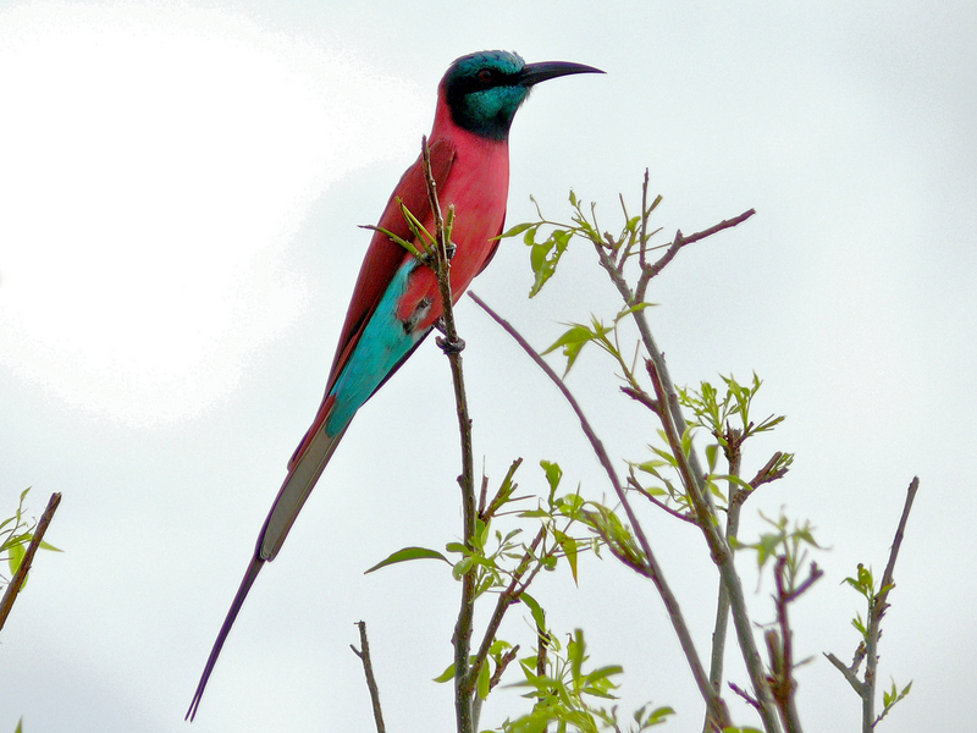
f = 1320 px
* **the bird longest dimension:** 34.0cm
